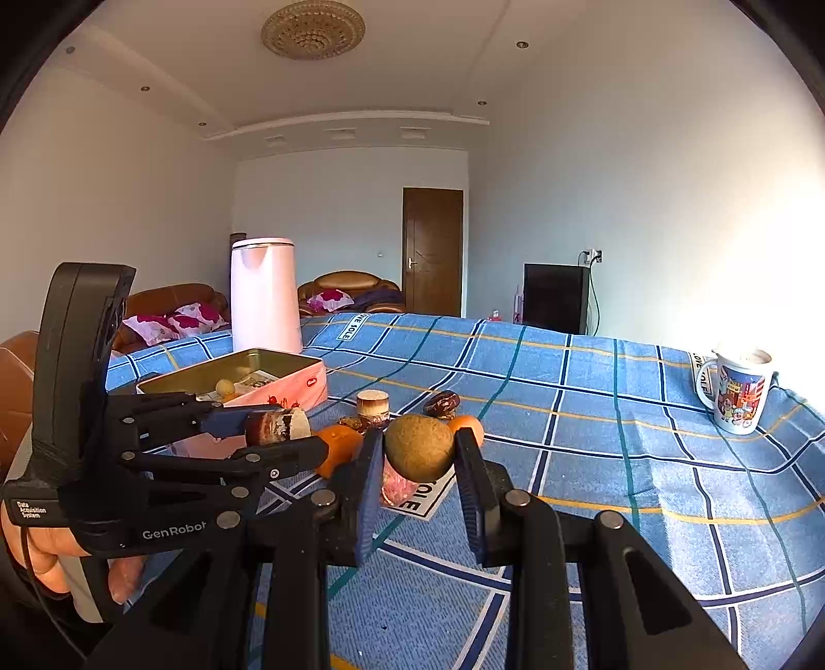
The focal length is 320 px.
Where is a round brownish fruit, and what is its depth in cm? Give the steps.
Position in the image: (416, 442)
Edges: (419, 415), (419, 482)
Apparent size = 482 - 415 = 67 px
True size ≈ 2.4 cm
Depth = focal length * true size / apparent size = 320 * 2.4 / 67 = 11.5 cm
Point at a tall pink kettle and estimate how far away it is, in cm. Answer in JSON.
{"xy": [264, 291], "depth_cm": 48.9}
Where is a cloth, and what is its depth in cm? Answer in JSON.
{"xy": [594, 424], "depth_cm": 30.2}
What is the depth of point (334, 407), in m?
0.346
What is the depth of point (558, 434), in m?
0.289
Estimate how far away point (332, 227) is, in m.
4.101
